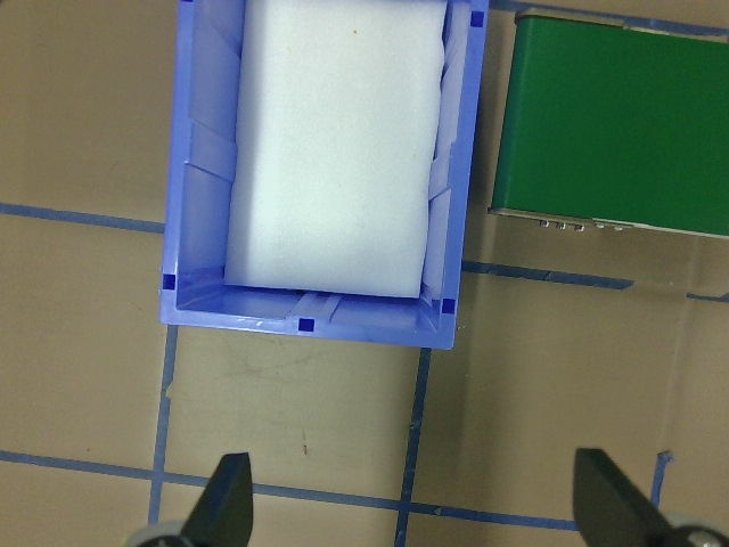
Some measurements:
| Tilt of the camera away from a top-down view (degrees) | 5 |
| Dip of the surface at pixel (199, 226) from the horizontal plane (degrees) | 88 |
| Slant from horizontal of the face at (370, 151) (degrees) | 1 |
